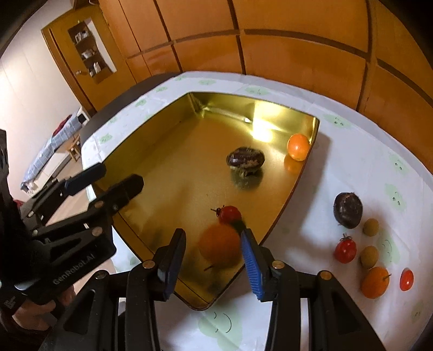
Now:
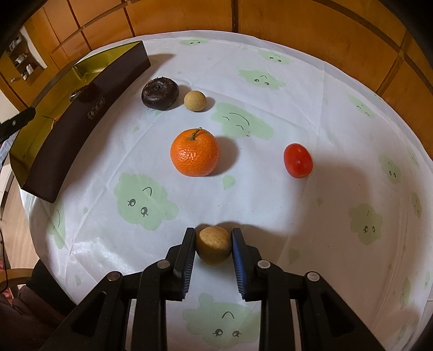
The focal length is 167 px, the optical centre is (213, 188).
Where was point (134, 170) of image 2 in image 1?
hidden
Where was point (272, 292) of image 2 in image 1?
on the gripper
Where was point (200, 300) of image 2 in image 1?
out of view
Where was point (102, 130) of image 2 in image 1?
[290, 233]
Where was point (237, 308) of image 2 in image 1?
out of view
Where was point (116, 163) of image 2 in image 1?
hidden
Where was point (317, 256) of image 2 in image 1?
out of view
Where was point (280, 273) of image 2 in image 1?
on the gripper
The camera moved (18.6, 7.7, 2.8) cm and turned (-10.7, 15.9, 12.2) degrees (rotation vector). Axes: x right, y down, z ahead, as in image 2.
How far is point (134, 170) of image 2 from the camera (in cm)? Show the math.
Same point in image 1: hidden, so can't triangulate
Depth ≈ 14.9 cm
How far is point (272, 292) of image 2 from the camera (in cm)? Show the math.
Same point in image 1: it moves with the camera, so can't triangulate
Depth ≈ 6.0 cm
